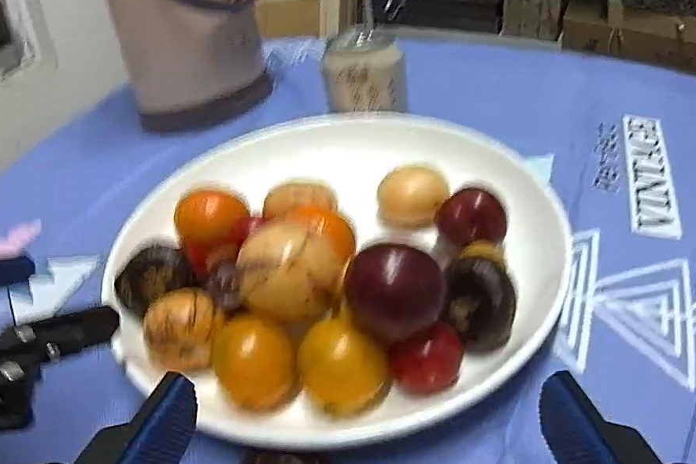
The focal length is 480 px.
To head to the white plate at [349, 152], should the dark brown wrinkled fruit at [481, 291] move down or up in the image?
up
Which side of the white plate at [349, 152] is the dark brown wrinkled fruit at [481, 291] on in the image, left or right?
right
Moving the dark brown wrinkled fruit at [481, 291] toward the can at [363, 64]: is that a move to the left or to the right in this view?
left
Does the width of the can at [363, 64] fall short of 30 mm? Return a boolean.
false
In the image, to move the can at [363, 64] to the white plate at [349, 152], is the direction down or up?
down
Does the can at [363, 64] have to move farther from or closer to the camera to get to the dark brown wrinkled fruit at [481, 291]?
closer
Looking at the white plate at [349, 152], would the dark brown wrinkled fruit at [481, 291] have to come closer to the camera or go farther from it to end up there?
farther
